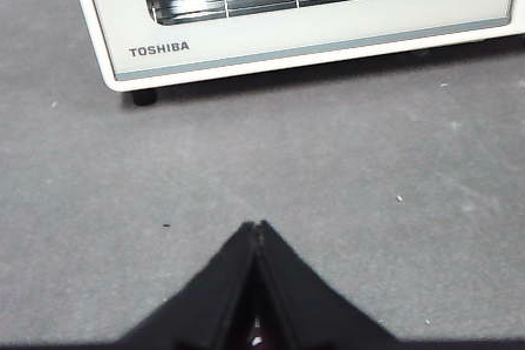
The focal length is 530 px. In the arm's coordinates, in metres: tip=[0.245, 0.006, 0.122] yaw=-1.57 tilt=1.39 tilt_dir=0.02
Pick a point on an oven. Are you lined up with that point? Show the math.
Oven: at (316, 42)
Going straight down, the gripper lands: below the image
Gap right in the image ≈ 0.038 m
Gap up in the image ≈ 0.278 m
Image right, in the arm's axes = (cos(yaw), sin(yaw)) = (cos(-1.57), sin(-1.57)) = (0.001, -1.000)
Image up, in the arm's axes = (-sin(yaw), cos(yaw)) = (1.000, 0.001)
Move = gap right × image right + gap up × image up = 0.038 × (0.001, -1.000) + 0.278 × (1.000, 0.001) = (0.278, -0.038) m
Target = tip + move = (0.245, 0.006) + (0.278, -0.038) = (0.523, -0.032) m
Distance to move = √(0.278² + (-0.038)²) = 0.281 m
Lined up (within 0.02 m)? 0.281 ≥ 0.02, so no
